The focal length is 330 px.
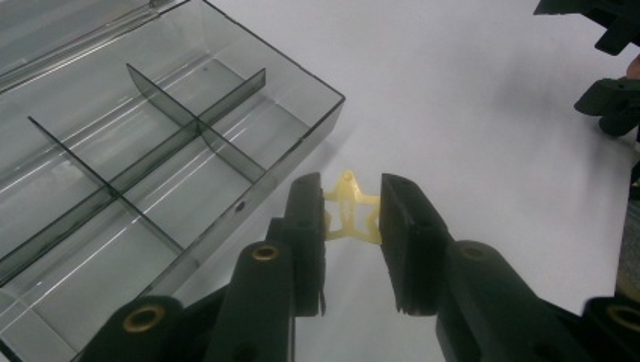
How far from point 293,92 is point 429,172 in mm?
112

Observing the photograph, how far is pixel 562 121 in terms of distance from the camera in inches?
11.69

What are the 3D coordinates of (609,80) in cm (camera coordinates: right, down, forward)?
(16.4, -5.7, 18.5)

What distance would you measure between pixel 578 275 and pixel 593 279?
0.01 m

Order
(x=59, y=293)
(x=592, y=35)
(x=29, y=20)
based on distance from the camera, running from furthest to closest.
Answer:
1. (x=592, y=35)
2. (x=29, y=20)
3. (x=59, y=293)

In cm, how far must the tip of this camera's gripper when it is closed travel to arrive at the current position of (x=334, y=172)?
10.9

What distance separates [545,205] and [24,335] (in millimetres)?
324

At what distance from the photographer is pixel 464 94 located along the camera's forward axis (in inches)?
11.29

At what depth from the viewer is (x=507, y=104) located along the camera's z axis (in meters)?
0.29

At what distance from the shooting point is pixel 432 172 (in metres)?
0.24

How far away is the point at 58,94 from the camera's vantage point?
199 mm

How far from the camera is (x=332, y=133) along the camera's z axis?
237 mm

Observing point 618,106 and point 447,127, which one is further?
point 447,127

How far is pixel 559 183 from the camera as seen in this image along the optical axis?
26.0 centimetres

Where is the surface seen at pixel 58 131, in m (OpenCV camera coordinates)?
(-0.152, -0.029, 0.188)

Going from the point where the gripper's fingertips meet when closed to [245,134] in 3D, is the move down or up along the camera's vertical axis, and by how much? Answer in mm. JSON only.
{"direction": "up", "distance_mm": 38}

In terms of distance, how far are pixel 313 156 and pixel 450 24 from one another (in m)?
0.23

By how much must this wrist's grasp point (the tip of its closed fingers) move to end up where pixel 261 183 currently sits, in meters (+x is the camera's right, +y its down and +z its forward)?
(-0.039, -0.006, 0.050)

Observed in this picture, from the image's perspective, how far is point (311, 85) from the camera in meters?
0.20

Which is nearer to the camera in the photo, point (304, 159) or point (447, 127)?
point (304, 159)

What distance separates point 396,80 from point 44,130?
0.790ft

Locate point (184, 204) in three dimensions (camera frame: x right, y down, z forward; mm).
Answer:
(-78, 13, 188)

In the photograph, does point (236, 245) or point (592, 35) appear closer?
point (236, 245)

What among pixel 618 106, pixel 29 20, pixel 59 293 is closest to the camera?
pixel 59 293

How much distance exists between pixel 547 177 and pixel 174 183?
27.6cm

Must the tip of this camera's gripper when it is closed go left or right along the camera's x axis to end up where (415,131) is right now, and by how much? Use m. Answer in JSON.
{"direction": "right", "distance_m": 0.065}

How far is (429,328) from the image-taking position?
18.7 cm
